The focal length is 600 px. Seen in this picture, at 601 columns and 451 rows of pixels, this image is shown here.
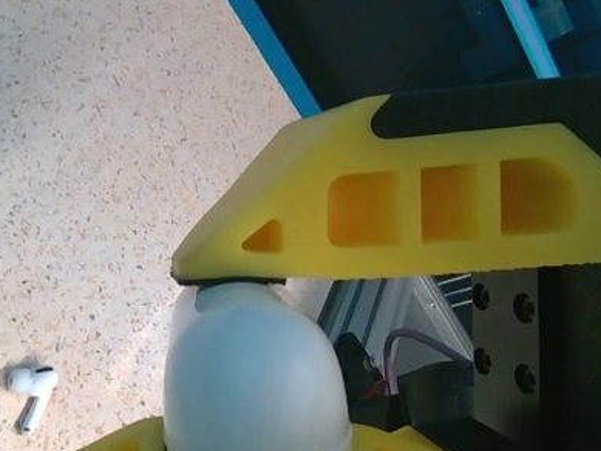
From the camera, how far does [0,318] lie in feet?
0.928

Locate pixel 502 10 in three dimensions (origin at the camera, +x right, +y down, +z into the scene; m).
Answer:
(0.183, -0.196, 0.564)

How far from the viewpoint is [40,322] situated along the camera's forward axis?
30.0 centimetres

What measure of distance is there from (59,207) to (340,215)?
283mm

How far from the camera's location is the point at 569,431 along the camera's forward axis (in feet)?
0.423

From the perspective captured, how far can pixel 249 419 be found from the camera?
0.065 metres

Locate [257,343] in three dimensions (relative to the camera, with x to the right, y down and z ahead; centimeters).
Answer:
(-0.5, 1.4, 6.9)

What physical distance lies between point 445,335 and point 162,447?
676 millimetres

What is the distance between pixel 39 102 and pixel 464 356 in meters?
0.580

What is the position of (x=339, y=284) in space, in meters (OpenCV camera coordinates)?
(0.035, 0.055, 0.563)

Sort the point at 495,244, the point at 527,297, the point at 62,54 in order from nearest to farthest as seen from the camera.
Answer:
the point at 495,244
the point at 527,297
the point at 62,54

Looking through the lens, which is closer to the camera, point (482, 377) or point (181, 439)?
point (181, 439)

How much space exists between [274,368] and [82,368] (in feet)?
0.907

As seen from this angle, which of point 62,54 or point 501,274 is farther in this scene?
point 62,54

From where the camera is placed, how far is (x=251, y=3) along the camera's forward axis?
24.03 inches

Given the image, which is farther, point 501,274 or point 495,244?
point 501,274

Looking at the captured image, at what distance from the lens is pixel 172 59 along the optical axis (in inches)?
18.21

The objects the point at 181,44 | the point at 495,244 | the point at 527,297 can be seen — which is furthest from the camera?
the point at 181,44

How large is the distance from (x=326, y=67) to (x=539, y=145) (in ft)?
1.889

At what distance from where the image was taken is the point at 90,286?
0.333 meters

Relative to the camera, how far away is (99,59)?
397mm

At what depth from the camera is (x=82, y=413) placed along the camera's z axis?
303 mm

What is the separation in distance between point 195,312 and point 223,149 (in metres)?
0.415
